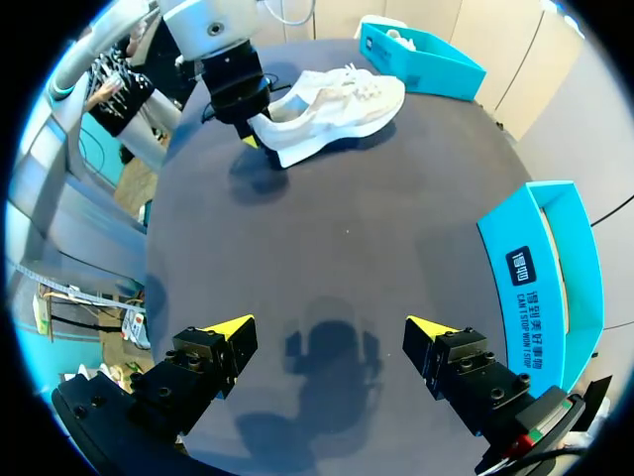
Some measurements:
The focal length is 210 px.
- Distance of pixel x=187, y=118 from the lens in inches? Just the number.
= 17
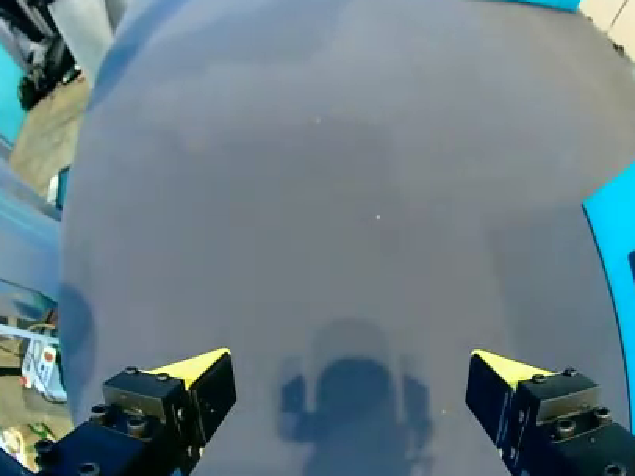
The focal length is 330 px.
- Distance of pixel x=232, y=44 from the lens in inches? Just the number.
= 16
